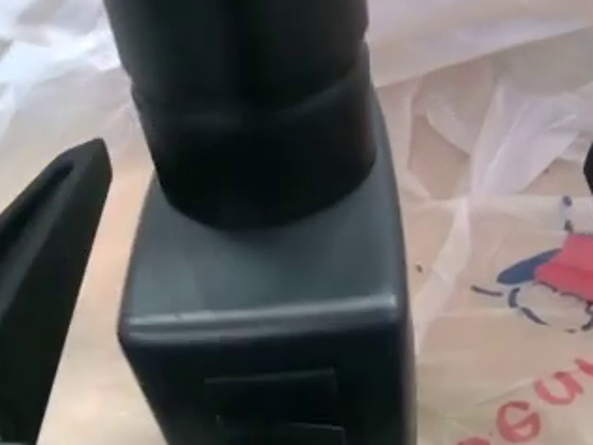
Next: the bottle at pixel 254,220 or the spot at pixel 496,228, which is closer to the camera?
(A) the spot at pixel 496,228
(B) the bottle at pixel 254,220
(B) the bottle at pixel 254,220
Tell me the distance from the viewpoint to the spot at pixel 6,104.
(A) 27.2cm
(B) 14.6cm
(B) 14.6cm
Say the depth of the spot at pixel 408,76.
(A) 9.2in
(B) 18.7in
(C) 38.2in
(A) 9.2in
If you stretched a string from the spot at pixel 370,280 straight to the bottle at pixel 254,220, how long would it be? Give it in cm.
1.8cm
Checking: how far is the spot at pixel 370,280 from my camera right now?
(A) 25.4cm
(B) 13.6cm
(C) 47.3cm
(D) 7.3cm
(D) 7.3cm
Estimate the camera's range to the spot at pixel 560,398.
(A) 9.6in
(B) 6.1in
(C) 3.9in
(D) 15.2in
(B) 6.1in
